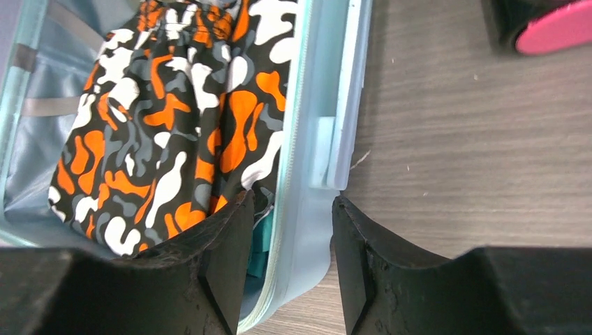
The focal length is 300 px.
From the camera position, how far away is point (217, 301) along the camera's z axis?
86mm

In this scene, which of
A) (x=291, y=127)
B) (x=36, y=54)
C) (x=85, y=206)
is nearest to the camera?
(x=291, y=127)

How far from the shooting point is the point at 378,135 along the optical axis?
26.6cm

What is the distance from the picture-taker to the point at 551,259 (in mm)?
35

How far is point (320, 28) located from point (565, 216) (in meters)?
0.201

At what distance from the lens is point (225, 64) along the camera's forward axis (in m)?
0.255

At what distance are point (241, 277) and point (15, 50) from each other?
16.06 inches

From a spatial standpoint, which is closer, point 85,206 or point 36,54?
point 85,206

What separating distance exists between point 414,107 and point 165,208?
223mm

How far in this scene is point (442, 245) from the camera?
23.0 centimetres

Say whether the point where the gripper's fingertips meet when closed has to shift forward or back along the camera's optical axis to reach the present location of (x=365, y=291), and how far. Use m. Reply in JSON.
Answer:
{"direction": "back", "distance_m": 0.070}

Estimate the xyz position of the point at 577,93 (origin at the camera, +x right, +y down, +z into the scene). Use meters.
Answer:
(0.193, -0.051, 0.206)

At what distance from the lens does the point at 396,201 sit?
251 millimetres

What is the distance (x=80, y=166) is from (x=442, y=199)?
36.1 cm

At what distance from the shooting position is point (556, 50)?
21.5 centimetres

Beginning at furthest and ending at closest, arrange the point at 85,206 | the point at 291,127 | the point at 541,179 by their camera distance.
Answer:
the point at 85,206 → the point at 541,179 → the point at 291,127

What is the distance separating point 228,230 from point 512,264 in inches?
3.22

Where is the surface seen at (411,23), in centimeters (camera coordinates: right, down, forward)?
(10.2, -13.0, 26.8)

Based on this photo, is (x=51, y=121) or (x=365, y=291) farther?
(x=51, y=121)

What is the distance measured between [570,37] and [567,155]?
77mm

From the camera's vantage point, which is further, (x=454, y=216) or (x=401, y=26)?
(x=401, y=26)

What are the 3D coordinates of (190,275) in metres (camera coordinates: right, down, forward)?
(-0.023, 0.023, 0.065)

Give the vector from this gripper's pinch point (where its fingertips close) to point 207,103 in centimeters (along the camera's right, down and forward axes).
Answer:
(-7.0, -7.0, 9.6)

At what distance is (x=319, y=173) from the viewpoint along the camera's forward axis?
170mm

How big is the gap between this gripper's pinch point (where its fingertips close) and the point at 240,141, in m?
0.104

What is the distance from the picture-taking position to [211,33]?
0.874 feet

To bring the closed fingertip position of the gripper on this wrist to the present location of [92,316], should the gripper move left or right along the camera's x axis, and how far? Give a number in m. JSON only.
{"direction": "left", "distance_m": 0.024}
